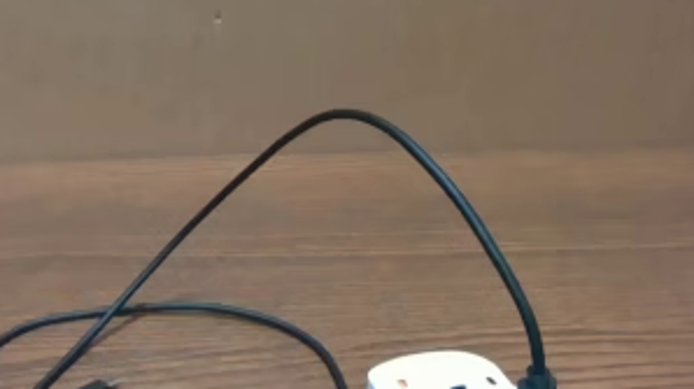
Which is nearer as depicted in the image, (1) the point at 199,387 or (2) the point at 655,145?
(1) the point at 199,387

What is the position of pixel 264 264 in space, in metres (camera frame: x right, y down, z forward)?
(-0.054, 0.044, 0.482)

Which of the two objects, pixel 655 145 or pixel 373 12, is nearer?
pixel 373 12

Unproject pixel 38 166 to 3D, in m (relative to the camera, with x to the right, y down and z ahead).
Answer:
(-0.253, -0.023, 0.600)

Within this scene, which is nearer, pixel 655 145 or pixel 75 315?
pixel 75 315

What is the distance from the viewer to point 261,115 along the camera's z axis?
62.5 centimetres

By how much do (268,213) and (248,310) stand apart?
125 millimetres

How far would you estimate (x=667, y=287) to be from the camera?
0.485 meters

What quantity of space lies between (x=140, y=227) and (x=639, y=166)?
413 mm

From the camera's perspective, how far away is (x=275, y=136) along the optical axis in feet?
2.080

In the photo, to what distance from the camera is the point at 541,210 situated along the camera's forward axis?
0.568 metres

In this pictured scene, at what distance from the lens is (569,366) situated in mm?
408

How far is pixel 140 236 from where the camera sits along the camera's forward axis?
507 mm

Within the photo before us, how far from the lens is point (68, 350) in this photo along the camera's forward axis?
0.393 meters

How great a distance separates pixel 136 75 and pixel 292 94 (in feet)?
0.417

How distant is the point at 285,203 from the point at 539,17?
260mm

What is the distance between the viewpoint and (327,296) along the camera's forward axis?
17.85 inches

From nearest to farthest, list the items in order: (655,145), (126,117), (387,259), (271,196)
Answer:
(387,259) < (271,196) < (126,117) < (655,145)

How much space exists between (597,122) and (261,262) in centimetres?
34.8

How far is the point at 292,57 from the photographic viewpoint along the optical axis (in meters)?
0.608

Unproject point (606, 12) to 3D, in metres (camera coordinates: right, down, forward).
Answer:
(0.211, -0.149, 0.633)

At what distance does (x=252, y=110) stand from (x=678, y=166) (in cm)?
36.1

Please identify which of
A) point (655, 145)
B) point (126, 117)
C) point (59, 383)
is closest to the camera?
point (59, 383)
